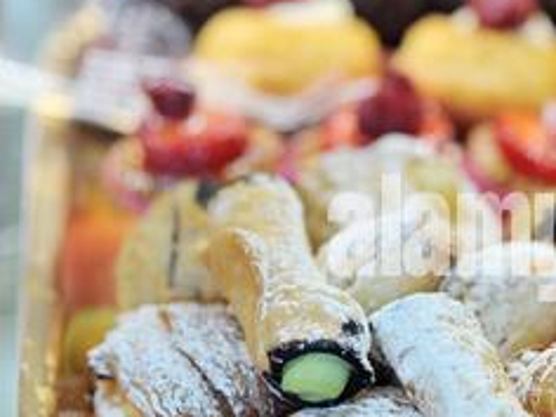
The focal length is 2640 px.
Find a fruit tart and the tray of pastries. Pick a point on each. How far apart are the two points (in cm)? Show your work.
Fruit tart: at (290, 31), depth ≈ 86.4 cm
Tray of pastries: at (451, 274), depth ≈ 67.1 cm
Difference across the image ≈ 9.5 cm
Depth difference = 86.4 - 67.1 = 19.3 cm
Total distance = sqrt(difference across the image^2 + depth difference^2) = sqrt(9.5^2 + 19.3^2) = 21.5 cm
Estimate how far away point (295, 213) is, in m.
0.69
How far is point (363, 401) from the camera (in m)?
0.64
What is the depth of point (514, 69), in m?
0.85
